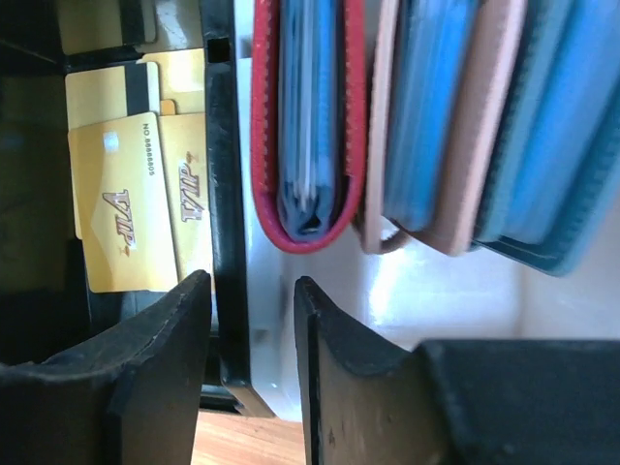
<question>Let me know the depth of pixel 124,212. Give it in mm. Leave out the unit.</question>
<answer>201</answer>
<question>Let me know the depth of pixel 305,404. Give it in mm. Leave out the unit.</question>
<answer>103</answer>
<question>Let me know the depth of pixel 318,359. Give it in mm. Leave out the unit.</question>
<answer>76</answer>
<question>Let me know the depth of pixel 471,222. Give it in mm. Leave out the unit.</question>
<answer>92</answer>
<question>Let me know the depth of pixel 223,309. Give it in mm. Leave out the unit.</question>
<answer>125</answer>
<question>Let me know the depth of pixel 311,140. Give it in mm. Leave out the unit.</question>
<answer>90</answer>
